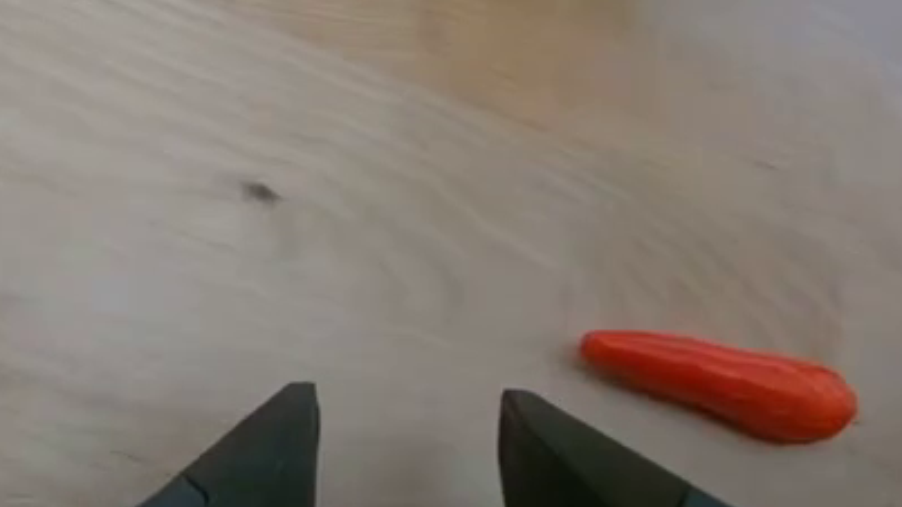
The span of the orange carrot from edge to edge is 13 mm.
The orange carrot has a depth from the camera of 136 mm.
Along its longest axis, the orange carrot measures 53 mm.
